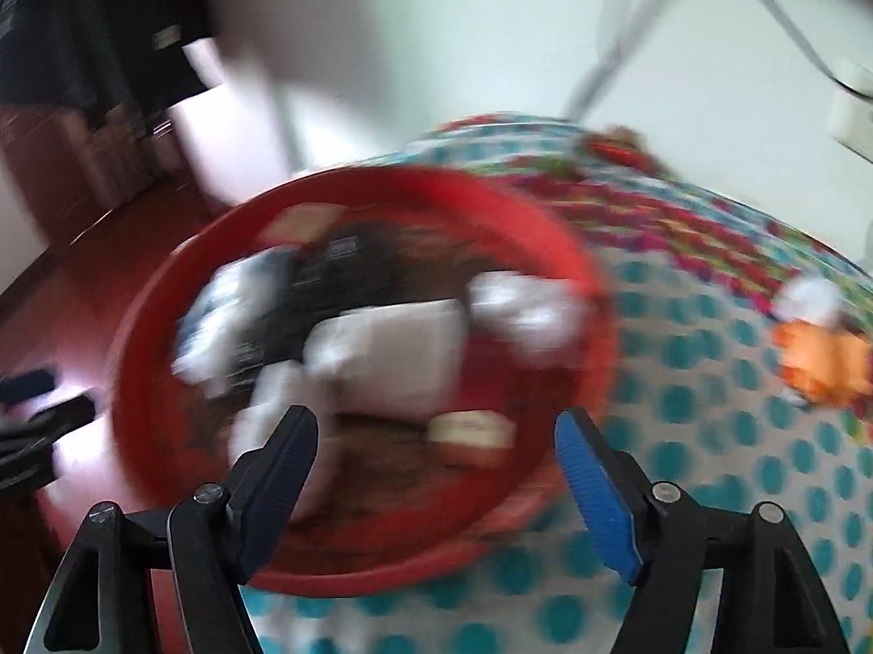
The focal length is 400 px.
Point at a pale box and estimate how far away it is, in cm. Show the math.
Position in the image: (470, 432)
Opposite edges: (428, 438), (513, 438)
Span in the image = 513 − 428 = 85 px
Physical span ≈ 3.8 cm
Depth = focal length × physical span ÷ span in the image = 400 × 3.8 ÷ 85 = 17.9 cm
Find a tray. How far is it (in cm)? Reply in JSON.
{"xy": [137, 386], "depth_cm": 21.7}
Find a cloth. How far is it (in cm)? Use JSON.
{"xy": [730, 484], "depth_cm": 15.7}
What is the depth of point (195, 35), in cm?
69.5
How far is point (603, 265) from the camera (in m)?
0.281
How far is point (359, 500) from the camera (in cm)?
18.0
